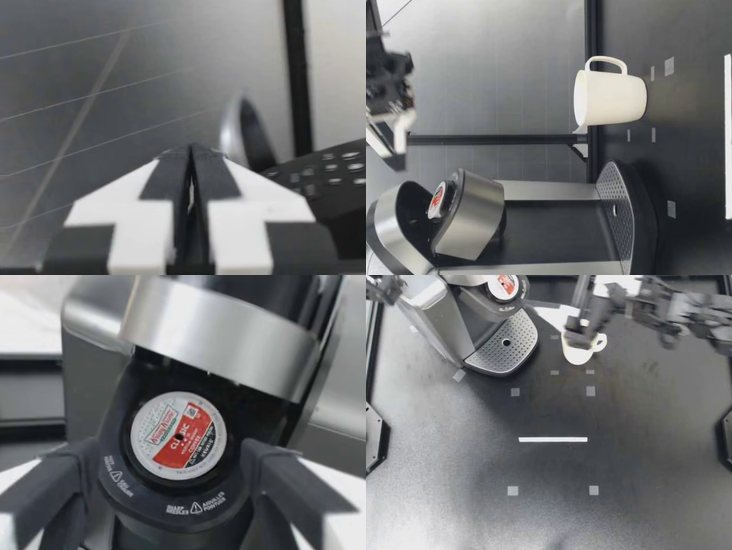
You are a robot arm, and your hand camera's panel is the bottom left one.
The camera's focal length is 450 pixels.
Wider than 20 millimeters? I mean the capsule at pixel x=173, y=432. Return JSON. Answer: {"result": true}
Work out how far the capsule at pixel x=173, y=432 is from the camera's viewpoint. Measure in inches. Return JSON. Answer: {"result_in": 9.3}
